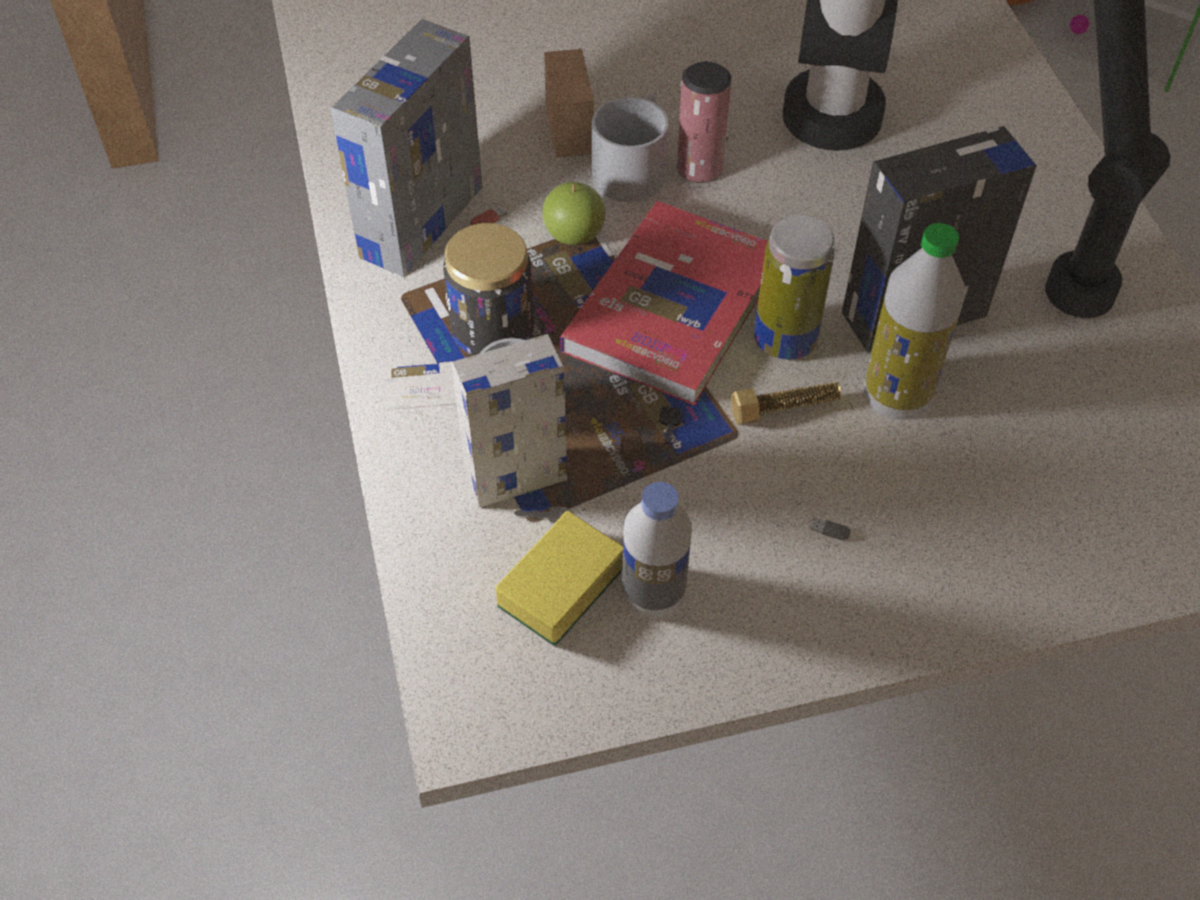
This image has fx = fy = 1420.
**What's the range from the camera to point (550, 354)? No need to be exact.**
1.2 m

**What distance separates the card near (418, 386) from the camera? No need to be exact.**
1.4 m

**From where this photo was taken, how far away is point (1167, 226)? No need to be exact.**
2.7 m

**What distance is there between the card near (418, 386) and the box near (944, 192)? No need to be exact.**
0.5 m

